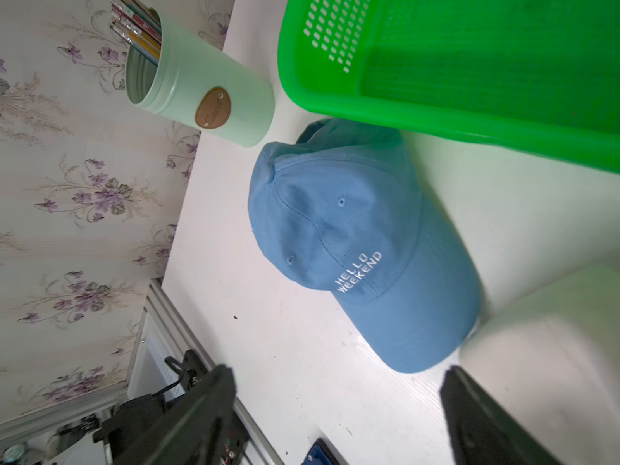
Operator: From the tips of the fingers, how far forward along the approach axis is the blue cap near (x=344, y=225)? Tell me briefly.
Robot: I'd say 0.132 m.
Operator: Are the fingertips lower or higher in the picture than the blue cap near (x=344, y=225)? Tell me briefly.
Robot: In the picture, the fingertips appear lower than the blue cap near (x=344, y=225).
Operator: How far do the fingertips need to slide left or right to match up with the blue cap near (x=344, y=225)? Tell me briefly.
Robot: Looks like 0.008 m right.
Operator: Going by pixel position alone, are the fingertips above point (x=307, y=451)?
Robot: Yes.
